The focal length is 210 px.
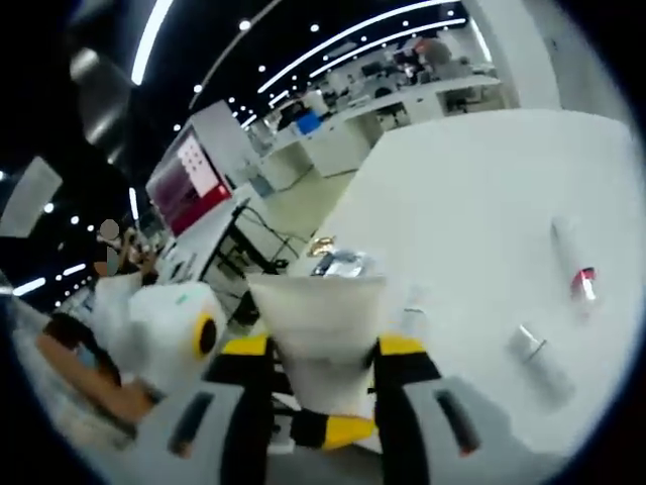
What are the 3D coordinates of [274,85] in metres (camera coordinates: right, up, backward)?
(-1.262, 3.998, -4.246)

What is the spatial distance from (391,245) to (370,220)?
0.11 m

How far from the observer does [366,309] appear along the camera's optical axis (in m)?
0.08

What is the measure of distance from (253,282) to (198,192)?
50.3 centimetres

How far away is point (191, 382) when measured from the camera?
0.08 m

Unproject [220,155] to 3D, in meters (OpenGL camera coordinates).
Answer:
(-2.095, 1.756, -3.701)

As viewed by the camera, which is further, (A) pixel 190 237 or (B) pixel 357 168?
(B) pixel 357 168

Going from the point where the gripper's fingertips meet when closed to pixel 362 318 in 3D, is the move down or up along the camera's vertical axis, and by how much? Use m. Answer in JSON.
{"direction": "up", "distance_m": 0.024}

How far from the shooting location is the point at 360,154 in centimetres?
258.1

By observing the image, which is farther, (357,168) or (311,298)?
(357,168)

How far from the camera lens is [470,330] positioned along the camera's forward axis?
197mm

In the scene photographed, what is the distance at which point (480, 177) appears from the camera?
37.7cm

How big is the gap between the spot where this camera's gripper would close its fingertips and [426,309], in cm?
18.9

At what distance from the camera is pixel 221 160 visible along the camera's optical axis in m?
3.73

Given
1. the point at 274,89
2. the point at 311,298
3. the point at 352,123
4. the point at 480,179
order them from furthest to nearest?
1. the point at 274,89
2. the point at 352,123
3. the point at 480,179
4. the point at 311,298

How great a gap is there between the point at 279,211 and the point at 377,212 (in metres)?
2.76

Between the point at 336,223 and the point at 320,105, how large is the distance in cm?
434.8

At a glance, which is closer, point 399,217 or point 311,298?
point 311,298

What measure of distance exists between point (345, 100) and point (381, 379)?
14.737ft

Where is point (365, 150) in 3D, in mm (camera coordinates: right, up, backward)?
(583, 1245, -2664)

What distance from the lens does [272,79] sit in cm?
400.9

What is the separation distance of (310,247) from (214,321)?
42.2 centimetres

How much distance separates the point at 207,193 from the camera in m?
0.46

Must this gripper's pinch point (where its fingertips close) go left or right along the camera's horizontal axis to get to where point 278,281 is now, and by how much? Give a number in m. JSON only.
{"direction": "left", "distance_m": 0.028}

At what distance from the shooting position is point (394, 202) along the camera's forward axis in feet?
1.59

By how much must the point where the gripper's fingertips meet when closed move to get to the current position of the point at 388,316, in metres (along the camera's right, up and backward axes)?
(0.083, -0.054, -0.155)

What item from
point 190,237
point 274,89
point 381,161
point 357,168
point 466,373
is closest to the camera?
point 466,373
